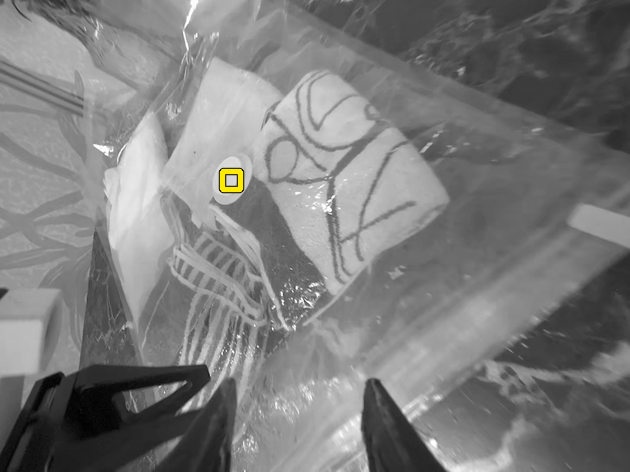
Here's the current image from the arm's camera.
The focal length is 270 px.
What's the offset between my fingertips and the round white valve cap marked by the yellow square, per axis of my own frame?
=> 7.3cm left; 1.4cm up; 21.1cm forward
